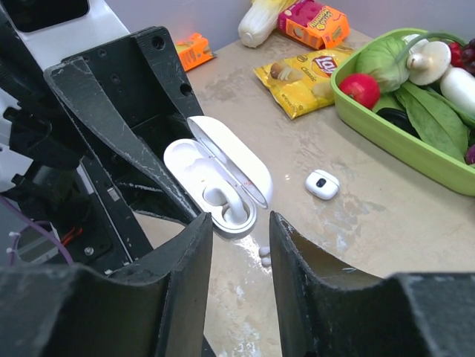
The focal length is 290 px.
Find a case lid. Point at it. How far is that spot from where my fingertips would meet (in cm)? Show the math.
Where the fingertips would meet: pixel (240, 218), depth ≈ 14.9 cm
Case lid: pixel (210, 132), depth ≈ 15.2 cm
Ahead = object depth − fingertip depth = 15.2 − 14.9 = 0.3 cm
Right of the fingertips ≈ -1.6 cm
Down from the fingertips ≈ -4.4 cm
Total distance = √(ahead² + right² + down²) = √(0.3² + (-1.6)² + (-4.4)²) = 4.7 cm
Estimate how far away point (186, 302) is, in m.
0.078
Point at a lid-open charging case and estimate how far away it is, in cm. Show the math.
Location: (206, 159)
Edges: (191, 196), (250, 151)
Span in the image = √((250 − 191)² + (196 − 151)²) = 74 px
Real span ≈ 3.8 cm
Depth = focal length × real span / span in the image = 290 × 3.8 / 74 = 14.9 cm
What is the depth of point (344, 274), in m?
0.072
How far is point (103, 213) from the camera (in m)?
0.518
